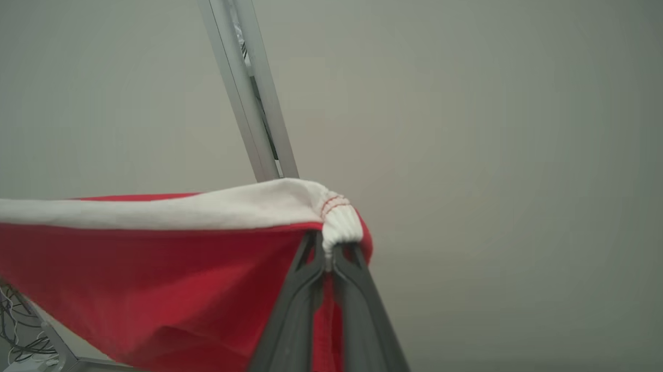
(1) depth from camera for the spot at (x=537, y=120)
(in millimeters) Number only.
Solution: 334
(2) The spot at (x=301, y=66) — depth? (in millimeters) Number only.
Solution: 341
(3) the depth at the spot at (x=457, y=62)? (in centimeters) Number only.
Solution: 32.1
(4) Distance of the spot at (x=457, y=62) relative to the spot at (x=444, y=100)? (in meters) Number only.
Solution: 0.042
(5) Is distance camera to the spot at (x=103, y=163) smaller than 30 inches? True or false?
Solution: True
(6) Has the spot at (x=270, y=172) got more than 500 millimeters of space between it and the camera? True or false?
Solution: False
